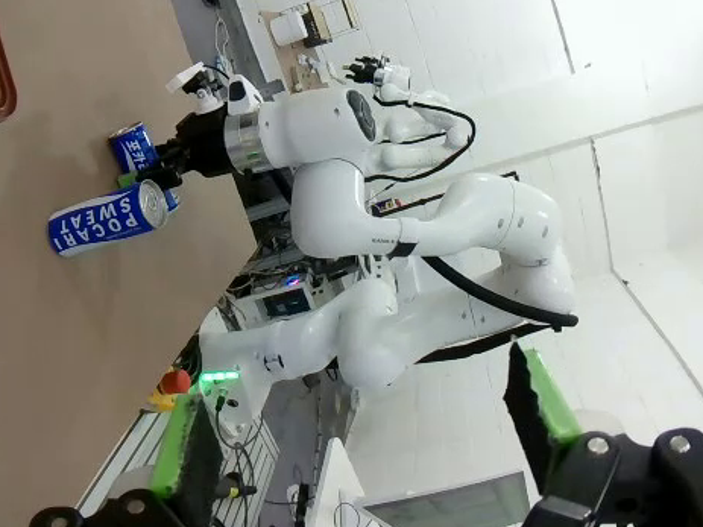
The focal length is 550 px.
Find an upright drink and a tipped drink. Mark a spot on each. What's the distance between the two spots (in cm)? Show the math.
Upright drink: at (107, 220), depth ≈ 53.6 cm
Tipped drink: at (132, 146), depth ≈ 71.7 cm
Difference across the image ≈ 11.1 cm
Depth difference = 71.7 - 53.6 = 18.1 cm
Total distance = √(difference across the image² + depth difference²) = √(11.1² + 18.1²) = 21.2 cm
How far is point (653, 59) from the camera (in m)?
3.66
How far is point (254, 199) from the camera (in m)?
2.98
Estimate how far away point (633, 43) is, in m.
3.65
